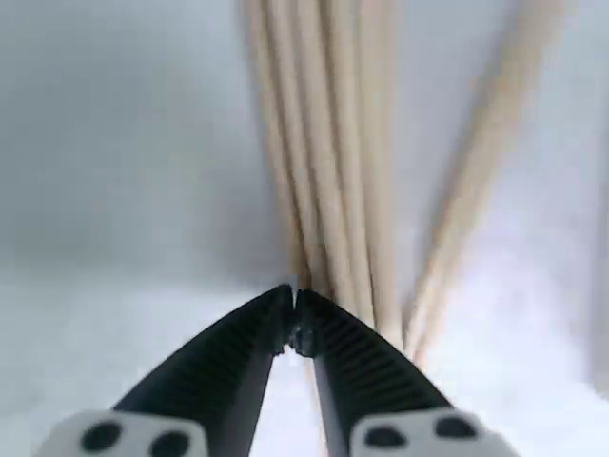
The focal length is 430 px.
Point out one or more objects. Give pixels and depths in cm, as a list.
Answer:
- loose chopsticks (333, 172): 12.8 cm

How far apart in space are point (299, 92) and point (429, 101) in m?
0.04

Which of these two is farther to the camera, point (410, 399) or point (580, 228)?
point (580, 228)

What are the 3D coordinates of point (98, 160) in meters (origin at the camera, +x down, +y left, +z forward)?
(-0.020, 0.062, 0.124)

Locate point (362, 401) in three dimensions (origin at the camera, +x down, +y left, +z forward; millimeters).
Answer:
(35, -10, 88)

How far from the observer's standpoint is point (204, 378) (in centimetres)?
9.2

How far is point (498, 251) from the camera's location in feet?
0.47

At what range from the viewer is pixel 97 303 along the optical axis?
0.14 m

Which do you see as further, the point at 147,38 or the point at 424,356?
the point at 424,356

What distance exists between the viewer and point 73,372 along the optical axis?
15.4cm

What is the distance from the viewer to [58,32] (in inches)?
4.23

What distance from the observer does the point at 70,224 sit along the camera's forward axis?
13.2cm

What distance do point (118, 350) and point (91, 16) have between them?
0.11m

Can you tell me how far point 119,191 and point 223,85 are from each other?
4.5 centimetres

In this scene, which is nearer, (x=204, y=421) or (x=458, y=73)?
(x=204, y=421)

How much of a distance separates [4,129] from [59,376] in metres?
0.09

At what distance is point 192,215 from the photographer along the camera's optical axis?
0.13 meters

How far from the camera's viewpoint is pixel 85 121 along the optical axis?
0.390 feet
